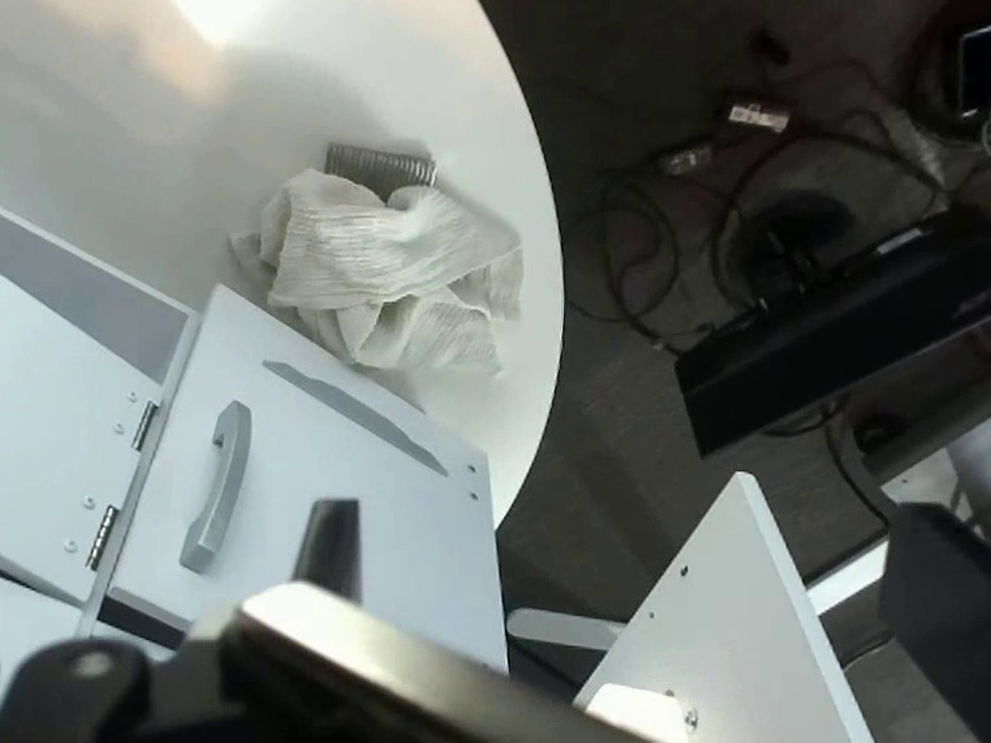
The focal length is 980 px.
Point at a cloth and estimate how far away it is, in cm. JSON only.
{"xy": [393, 275], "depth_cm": 69.9}
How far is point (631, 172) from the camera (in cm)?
146.4
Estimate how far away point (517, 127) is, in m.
0.69
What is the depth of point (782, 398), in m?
1.34
